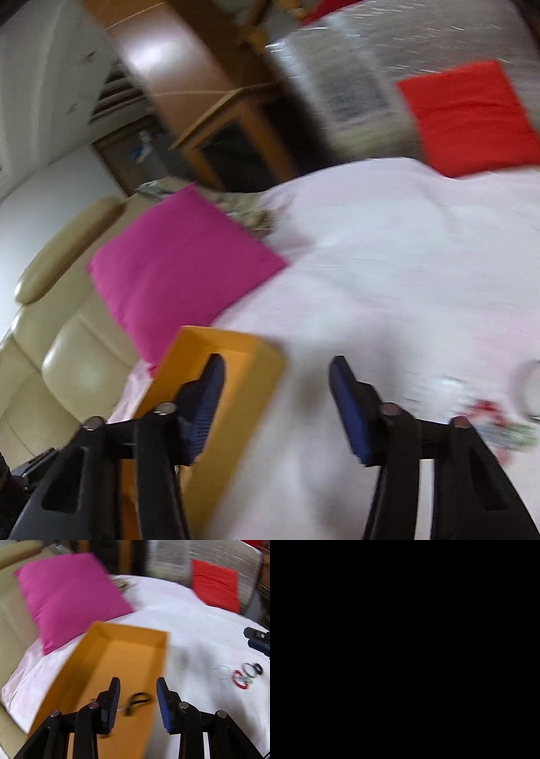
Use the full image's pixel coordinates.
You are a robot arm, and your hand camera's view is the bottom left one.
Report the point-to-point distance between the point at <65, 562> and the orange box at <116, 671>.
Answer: about 426 mm
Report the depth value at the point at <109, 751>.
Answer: about 181 mm
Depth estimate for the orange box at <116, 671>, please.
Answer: about 298 mm
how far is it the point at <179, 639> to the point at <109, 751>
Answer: about 357 mm
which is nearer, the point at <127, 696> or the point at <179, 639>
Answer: the point at <127, 696>
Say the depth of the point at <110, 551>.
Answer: about 732 mm
